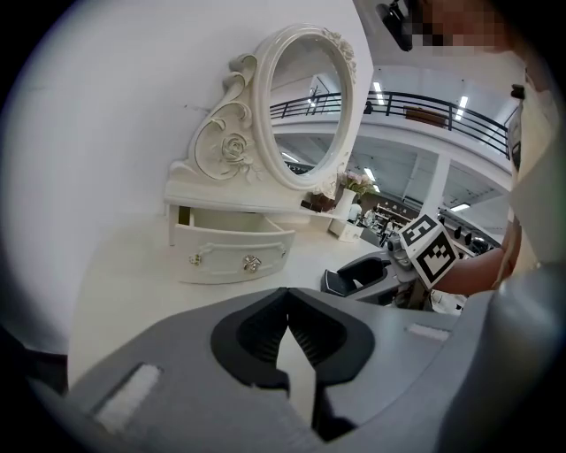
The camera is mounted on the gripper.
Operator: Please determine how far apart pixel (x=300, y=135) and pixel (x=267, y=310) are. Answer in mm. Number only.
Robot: 4136
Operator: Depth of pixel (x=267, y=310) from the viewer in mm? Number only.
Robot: 73
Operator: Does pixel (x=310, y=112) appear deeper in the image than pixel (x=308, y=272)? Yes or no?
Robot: yes
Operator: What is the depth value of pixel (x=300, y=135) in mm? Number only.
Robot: 3327
